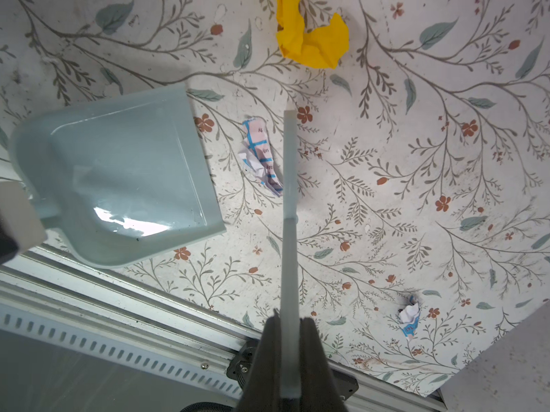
### Which is closer to where the photo was taken from, the blue-gridded white scrap at (260, 153) or the crumpled yellow scrap at (311, 38)?
1: the crumpled yellow scrap
2: the blue-gridded white scrap
1

### Estimate the real-world distance between the smaller white scrap at (409, 318) and the crumpled yellow scrap at (311, 38).
1: 31.6 cm
2: 53.3 cm
1

### Let me know the depth of the smaller white scrap at (409, 318).
1: 6.3 cm
2: 13.5 cm
3: 3.0 cm
4: 28.7 cm
4

### How far from the camera would you say pixel (120, 364) is?
1: 51.4 cm
2: 32.4 cm
3: 20.5 cm
4: 12.9 cm
2

